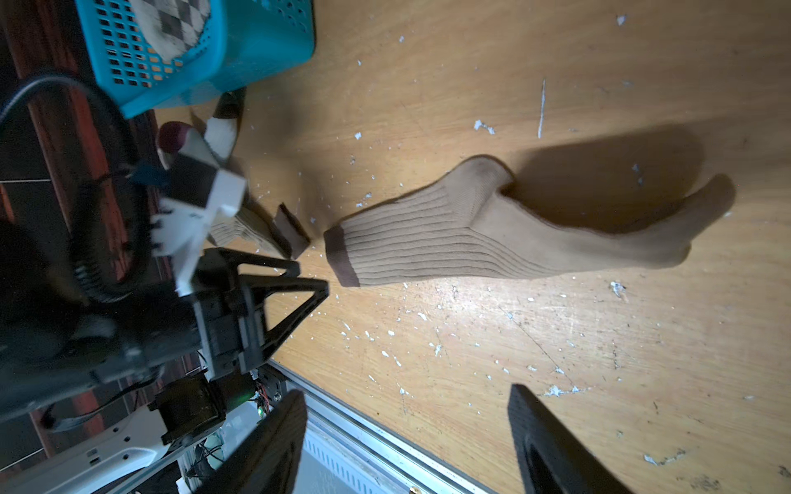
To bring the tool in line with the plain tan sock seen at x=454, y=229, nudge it right.
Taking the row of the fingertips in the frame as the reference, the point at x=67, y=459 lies below it.
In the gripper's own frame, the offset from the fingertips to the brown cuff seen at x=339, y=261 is 6.8 centimetres left, 6.5 centimetres down and 20.5 centimetres forward.
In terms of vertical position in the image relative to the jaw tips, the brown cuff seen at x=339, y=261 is further up.
